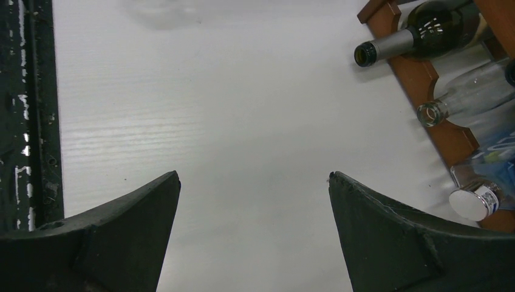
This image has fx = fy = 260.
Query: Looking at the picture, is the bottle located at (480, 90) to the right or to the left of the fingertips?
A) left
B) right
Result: B)
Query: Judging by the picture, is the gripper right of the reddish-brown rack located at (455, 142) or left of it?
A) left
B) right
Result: A)
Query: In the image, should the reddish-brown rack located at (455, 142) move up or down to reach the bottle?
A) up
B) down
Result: A)
